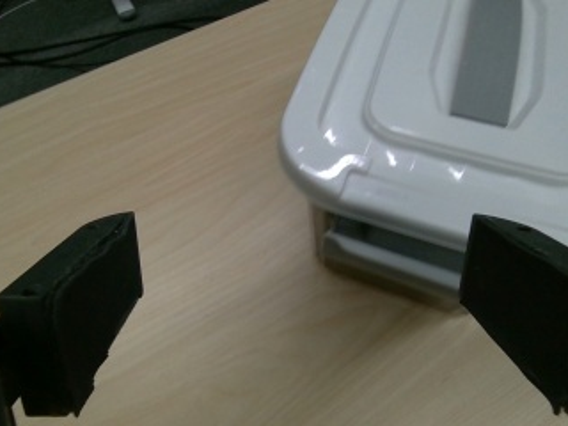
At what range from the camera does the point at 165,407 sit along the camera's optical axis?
0.777ft

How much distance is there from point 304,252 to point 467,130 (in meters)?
0.149

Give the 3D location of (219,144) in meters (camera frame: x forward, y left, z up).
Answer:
(0.347, 0.059, 0.062)

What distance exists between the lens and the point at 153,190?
32.2cm

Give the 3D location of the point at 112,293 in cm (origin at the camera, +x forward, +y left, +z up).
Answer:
(7.8, 3.6, -1.7)

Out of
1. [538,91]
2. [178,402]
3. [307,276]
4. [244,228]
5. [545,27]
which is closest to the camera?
[538,91]

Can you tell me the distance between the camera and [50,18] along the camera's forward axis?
61.10 inches

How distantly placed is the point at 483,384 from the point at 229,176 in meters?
0.235

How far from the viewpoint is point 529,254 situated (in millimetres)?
75

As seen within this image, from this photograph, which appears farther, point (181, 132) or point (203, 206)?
point (181, 132)

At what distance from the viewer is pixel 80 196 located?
1.053 feet

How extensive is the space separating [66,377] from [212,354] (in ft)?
0.665

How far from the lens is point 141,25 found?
4.956 feet

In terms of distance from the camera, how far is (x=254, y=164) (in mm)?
335

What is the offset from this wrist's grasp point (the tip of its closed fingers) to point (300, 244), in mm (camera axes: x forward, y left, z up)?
(181, -8, -16)

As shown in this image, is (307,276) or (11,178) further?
(11,178)

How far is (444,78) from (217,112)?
0.757ft

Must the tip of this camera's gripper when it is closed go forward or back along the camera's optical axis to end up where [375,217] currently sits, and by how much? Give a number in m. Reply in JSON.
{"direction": "forward", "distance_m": 0.048}

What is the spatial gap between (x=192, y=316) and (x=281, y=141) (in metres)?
0.152

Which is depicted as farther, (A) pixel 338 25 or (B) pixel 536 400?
(B) pixel 536 400

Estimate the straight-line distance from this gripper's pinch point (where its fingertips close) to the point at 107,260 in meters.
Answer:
0.055

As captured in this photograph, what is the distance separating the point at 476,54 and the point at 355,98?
0.070 meters

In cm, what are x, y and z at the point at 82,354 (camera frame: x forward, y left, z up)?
(6.7, 3.6, -2.5)

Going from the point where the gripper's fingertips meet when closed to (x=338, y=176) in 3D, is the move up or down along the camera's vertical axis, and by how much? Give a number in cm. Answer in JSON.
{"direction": "up", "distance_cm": 2.3}

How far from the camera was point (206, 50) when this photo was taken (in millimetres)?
419

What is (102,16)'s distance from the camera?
1.549 m

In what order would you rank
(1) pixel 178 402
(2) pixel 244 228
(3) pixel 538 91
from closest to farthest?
(3) pixel 538 91, (1) pixel 178 402, (2) pixel 244 228
